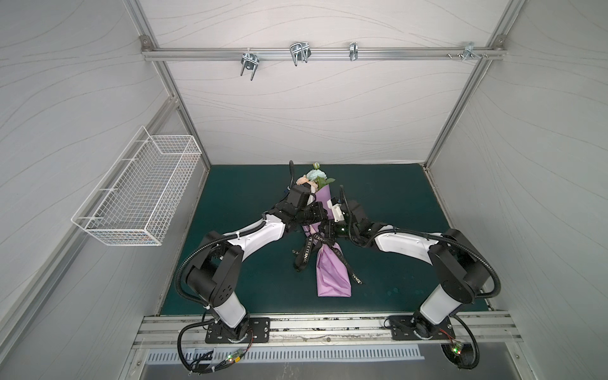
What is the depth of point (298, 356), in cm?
71.1
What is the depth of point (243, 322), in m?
0.657
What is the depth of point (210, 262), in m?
0.508
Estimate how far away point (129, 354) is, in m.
0.715
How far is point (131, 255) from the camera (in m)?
0.726
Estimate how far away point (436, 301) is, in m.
0.581
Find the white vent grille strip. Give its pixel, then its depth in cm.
(156, 355), 70.9 cm
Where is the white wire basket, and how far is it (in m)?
(136, 202), 0.694 m
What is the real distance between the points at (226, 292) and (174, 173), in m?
0.384
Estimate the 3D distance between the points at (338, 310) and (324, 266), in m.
0.150
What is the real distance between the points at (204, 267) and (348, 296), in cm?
52.2
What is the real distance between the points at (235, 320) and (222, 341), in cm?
18.0
